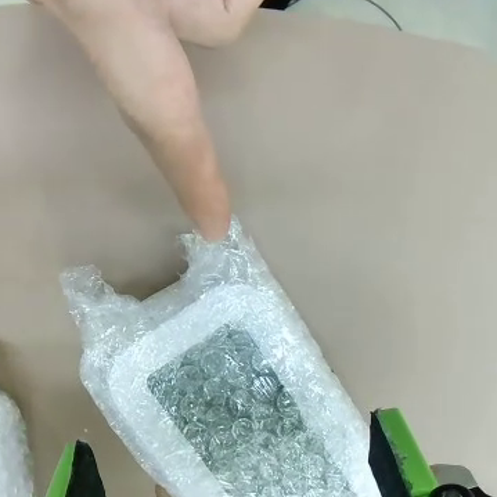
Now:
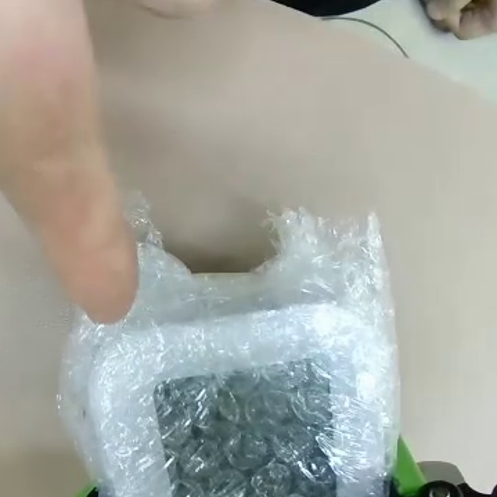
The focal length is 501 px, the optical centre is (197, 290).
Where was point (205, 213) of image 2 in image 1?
[240, 163]
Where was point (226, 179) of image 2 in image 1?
[248, 137]
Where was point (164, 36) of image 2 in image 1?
[183, 53]
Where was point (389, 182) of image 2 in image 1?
[360, 114]
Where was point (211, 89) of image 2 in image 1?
[223, 81]
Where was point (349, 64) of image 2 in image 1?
[312, 41]
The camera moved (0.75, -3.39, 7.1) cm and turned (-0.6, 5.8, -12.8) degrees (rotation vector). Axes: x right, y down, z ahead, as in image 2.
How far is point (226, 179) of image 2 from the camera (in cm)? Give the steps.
Same point in image 1: (248, 137)
Lens distortion: too large to triangulate
Depth by eye ≈ 15.7 cm
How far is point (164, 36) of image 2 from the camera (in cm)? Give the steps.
Same point in image 1: (183, 53)
Lens distortion: too large to triangulate
Depth by eye ≈ 14.9 cm
